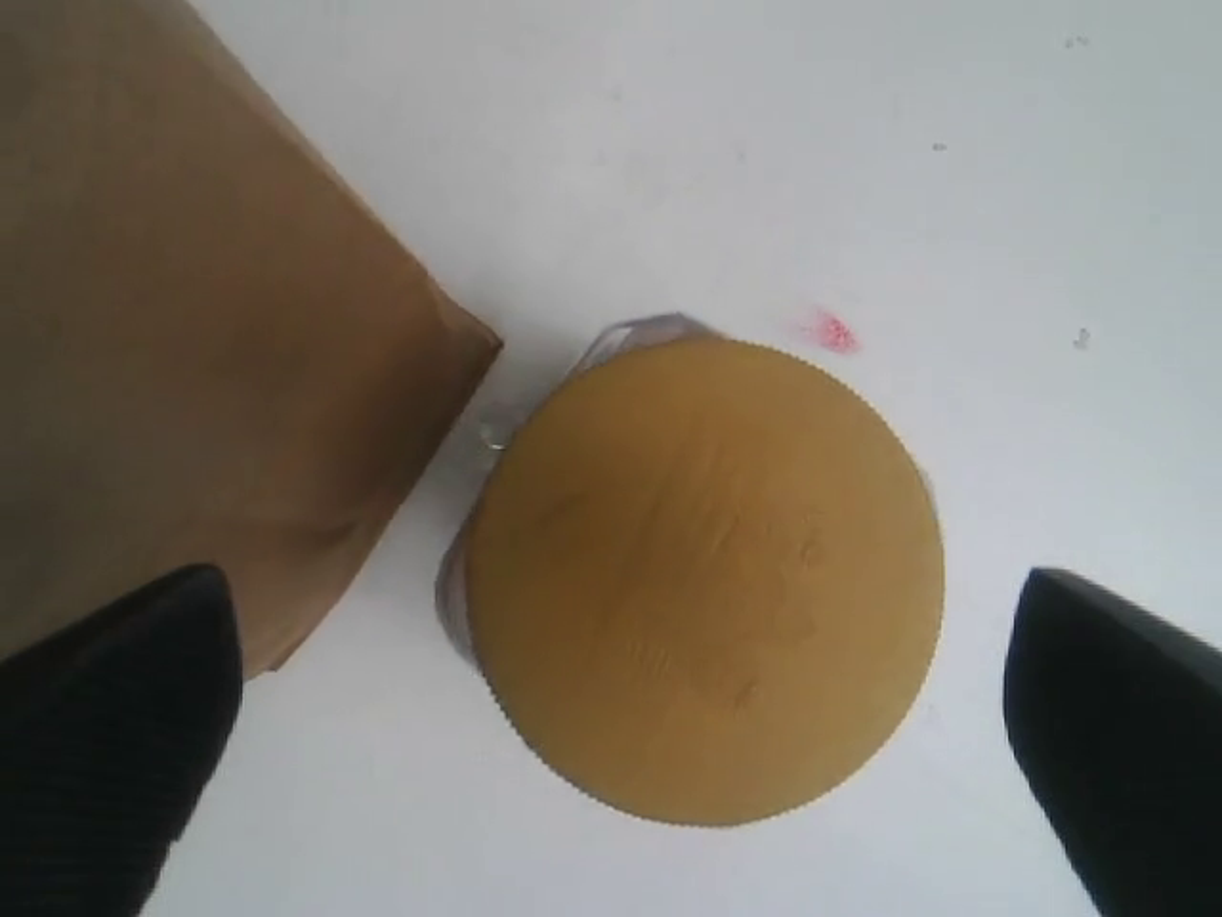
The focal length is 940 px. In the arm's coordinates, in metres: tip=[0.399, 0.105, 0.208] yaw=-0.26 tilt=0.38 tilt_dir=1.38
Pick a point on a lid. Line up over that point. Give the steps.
Lid: at (707, 575)
Where the gripper would land: (618, 603)
Offset right in the picture ≈ 0.017 m
Offset up in the picture ≈ 0.006 m
Picture right, in the arm's axes = (cos(yaw), sin(yaw)) = (cos(-0.26), sin(-0.26)) = (0.966, -0.257)
Picture up, in the arm's axes = (-sin(yaw), cos(yaw)) = (0.257, 0.966)
Move = offset right * picture right + offset up * picture up = 0.017 * (0.966, -0.257) + 0.006 * (0.257, 0.966) = (0.018, 0.001) m
New position = tip + move = (0.399, 0.105) + (0.018, 0.001) = (0.417, 0.106) m
Length of the move = sqrt(0.018^2 + 0.001^2) = 0.018 m
Lined up already (within 0.02 m)? 0.018 < 0.02, so yes
